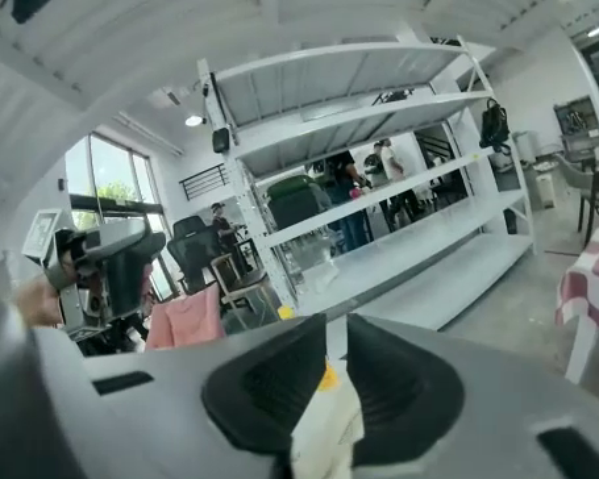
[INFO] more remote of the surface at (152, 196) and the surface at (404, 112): the surface at (152, 196)
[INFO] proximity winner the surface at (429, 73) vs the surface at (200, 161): the surface at (429, 73)
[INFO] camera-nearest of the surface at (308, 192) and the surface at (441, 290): the surface at (308, 192)
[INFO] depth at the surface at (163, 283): 16.4 feet
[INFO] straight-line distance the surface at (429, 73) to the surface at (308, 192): 5.4 feet
